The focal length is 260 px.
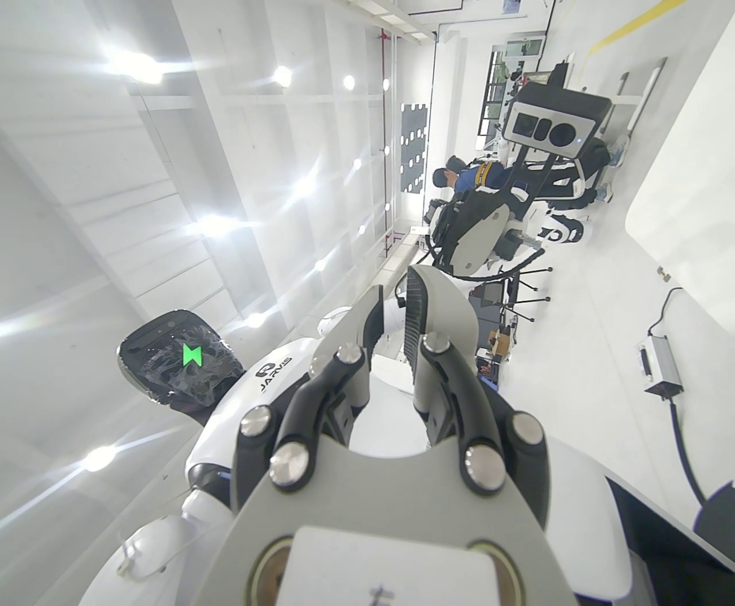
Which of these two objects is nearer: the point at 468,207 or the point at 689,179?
the point at 468,207

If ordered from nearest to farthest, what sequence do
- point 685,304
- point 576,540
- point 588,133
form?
point 588,133 → point 576,540 → point 685,304

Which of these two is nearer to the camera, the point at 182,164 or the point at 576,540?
the point at 576,540

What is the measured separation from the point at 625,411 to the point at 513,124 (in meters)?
1.949

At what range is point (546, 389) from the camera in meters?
2.611

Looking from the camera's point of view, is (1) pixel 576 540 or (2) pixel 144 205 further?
(2) pixel 144 205

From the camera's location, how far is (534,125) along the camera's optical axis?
0.202 m

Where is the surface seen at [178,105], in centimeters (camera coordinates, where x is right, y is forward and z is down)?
(-325.8, 395.0, -275.2)

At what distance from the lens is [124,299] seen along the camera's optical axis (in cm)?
379.5

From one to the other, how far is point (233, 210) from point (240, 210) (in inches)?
4.66

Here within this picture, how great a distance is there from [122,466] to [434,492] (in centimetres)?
586.5

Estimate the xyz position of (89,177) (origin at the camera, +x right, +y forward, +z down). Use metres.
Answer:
(-4.001, 3.408, -1.425)

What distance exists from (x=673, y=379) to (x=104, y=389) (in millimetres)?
5917

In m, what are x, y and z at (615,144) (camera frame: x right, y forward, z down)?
(2.033, 2.309, -1.257)

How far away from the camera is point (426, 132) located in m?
7.846

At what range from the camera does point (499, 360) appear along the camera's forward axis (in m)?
5.010

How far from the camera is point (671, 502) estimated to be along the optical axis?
1.041m

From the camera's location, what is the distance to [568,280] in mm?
2693

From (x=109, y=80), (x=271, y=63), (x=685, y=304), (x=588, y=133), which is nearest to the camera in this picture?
(x=588, y=133)

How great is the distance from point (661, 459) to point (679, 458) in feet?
0.340

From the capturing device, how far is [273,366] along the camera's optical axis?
1.513ft

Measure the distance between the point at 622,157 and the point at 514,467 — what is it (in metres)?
3.020

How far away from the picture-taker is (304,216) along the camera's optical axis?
227.76 inches
